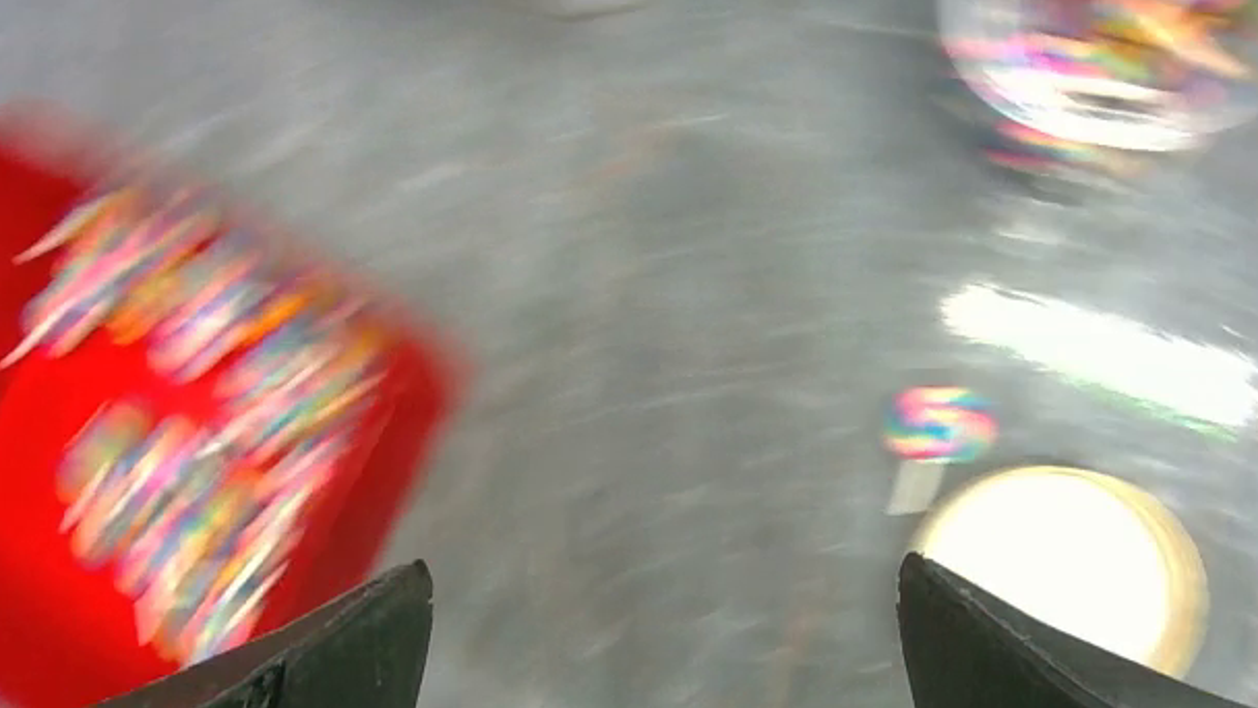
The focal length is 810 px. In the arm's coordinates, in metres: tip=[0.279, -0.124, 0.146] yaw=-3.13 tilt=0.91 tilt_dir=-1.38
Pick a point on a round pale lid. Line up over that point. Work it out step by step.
Round pale lid: at (1064, 570)
Going straight down, the gripper lands at: (754, 535)
Offset right in the image ~ 0.101 m
Offset up in the image ~ -0.011 m
Image right, in the arm's axes = (cos(yaw), sin(yaw)) = (cos(-3.13), sin(-3.13)) = (-1.000, -0.012)
Image up, in the arm's axes = (-sin(yaw), cos(yaw)) = (0.012, -1.000)
Move = offset right * image right + offset up * image up = 0.101 * (-1.000, -0.012) + (-0.011) * (0.012, -1.000) = (-0.101, 0.010) m
Goal = tip + move = (0.279, -0.124) + (-0.101, 0.010) = (0.178, -0.114) m
Length of the move = sqrt((-0.101)**2 + 0.010**2) = 0.101 m
Lined up before moving (within 0.02 m)? 0.101 >= 0.02, so no
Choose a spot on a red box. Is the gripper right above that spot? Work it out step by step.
Red box: at (195, 423)
Going straight down, the gripper lands at: (754, 535)
Offset right in the image ~ -0.223 m
Offset up in the image ~ 0.043 m
Image right, in the arm's axes = (cos(yaw), sin(yaw)) = (cos(-3.13), sin(-3.13)) = (-1.000, -0.012)
Image up, in the arm's axes = (-sin(yaw), cos(yaw)) = (0.012, -1.000)
Move = offset right * image right + offset up * image up = -0.223 * (-1.000, -0.012) + 0.043 * (0.012, -1.000) = (0.224, -0.040) m
Goal = tip + move = (0.279, -0.124) + (0.224, -0.040) = (0.503, -0.164) m
Length of the move = sqrt(0.224**2 + (-0.040)**2) = 0.228 m
Lined up (within 0.02 m)? 0.228 >= 0.02, so no
